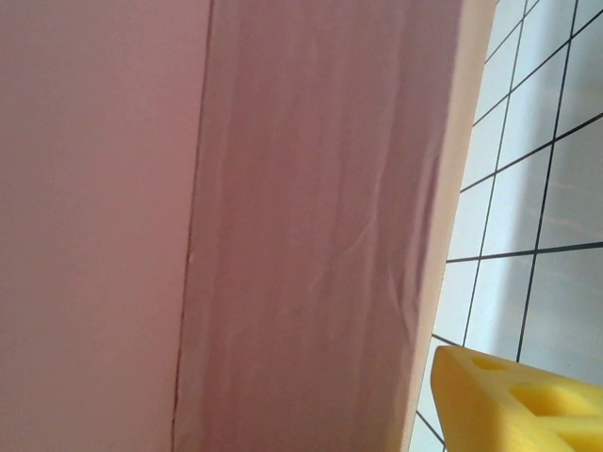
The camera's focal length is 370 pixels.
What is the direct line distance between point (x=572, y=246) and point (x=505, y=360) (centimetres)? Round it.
It's about 24 cm.
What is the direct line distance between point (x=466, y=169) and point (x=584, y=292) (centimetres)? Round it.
It's about 30 cm.
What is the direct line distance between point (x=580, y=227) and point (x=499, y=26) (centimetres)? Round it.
It's about 39 cm.
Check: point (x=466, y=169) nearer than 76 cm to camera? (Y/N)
Y
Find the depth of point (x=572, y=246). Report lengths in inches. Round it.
About 11 in from the camera.
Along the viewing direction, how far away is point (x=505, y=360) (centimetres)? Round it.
Close to 8 cm.
